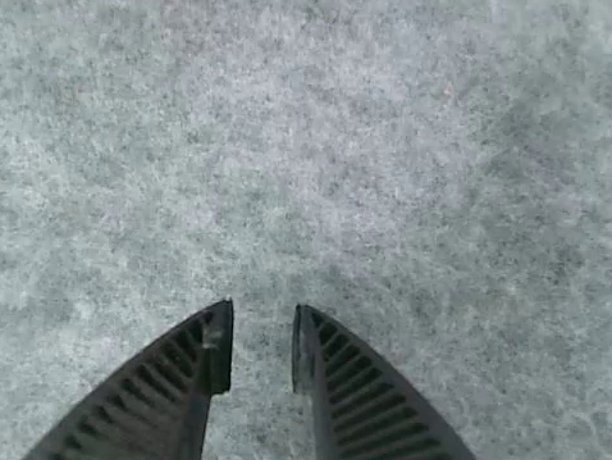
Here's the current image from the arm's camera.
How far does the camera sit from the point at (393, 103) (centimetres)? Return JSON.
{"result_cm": 16.0}
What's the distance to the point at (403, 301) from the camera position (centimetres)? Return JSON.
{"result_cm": 15.0}
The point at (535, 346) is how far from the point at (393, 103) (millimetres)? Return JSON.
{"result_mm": 74}
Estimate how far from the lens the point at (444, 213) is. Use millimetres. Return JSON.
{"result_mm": 155}
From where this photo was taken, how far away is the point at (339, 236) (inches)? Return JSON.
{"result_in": 6.0}
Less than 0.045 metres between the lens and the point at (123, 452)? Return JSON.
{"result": false}
